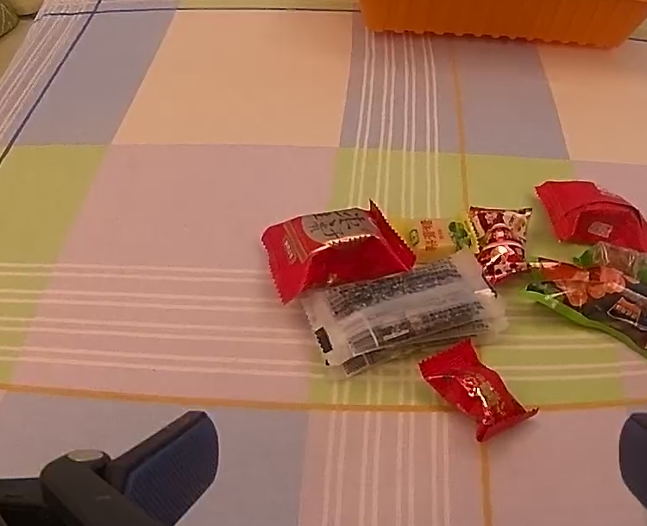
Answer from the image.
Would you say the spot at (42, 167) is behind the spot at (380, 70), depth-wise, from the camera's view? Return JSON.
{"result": false}
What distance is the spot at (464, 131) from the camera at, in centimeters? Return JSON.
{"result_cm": 39.8}
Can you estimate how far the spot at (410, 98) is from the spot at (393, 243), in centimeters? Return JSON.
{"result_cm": 15.0}
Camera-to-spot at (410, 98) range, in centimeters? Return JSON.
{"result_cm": 41.8}
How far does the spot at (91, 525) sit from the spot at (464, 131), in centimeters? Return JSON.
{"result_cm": 36.3}
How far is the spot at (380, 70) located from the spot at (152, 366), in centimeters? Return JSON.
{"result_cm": 26.4}
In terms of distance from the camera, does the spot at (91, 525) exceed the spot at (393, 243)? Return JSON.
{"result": false}
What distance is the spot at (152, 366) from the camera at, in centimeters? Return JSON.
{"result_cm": 29.0}
